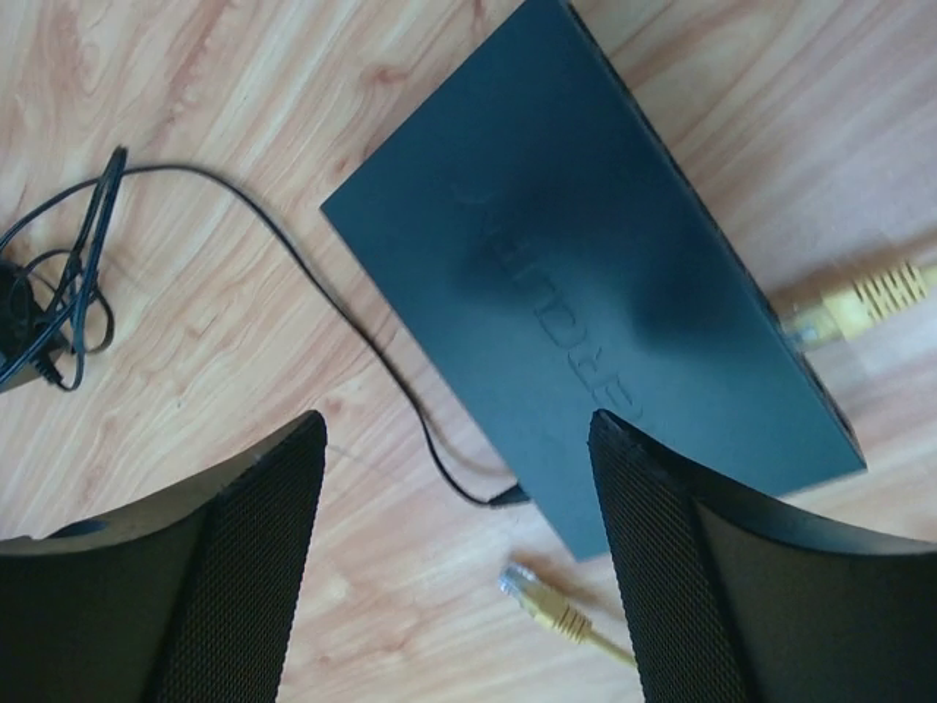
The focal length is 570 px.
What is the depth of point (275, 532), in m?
0.110
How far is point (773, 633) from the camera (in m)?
0.063
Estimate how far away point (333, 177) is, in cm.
21.6
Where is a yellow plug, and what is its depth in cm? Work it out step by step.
Position in the image: (548, 607)
Opposite edges: (502, 571), (612, 657)
Size in pixels = sqrt((612 - 502)^2 + (657 - 571)^2) = 140 px
Real size: about 6.2 cm
Distance = focal length * real size / size in pixels = 570 * 6.2 / 140 = 25.2 cm
